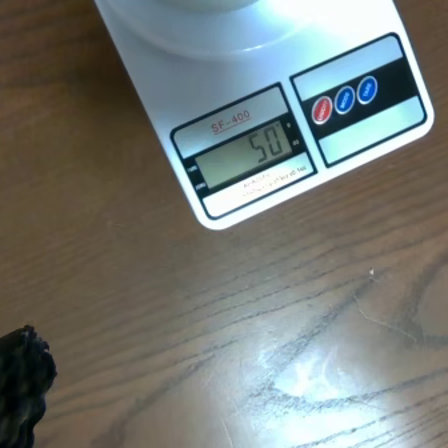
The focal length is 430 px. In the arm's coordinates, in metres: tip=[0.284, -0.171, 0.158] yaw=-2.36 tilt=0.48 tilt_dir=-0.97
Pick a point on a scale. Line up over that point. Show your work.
Scale: pixel (280, 82)
Where the gripper would land: (228, 270)
Error right in the picture ~ 0.026 m
Error up in the picture ~ 0.106 m
Picture right, in the arm's axes = (cos(yaw), sin(yaw)) = (cos(-2.36), sin(-2.36)) = (-0.710, -0.704)
Picture up, in the arm's axes = (-sin(yaw), cos(yaw)) = (0.704, -0.710)
Move = error right * picture right + error up * picture up = 0.026 * (-0.710, -0.704) + 0.106 * (0.704, -0.710) = (0.056, -0.094) m
New position = tip + move = (0.284, -0.171) + (0.056, -0.094) = (0.340, -0.265) m
Distance to move = sqrt(0.056**2 + (-0.094)**2) = 0.109 m
Lined up to begin with (within 0.02 m)? 0.109 >= 0.02, so no
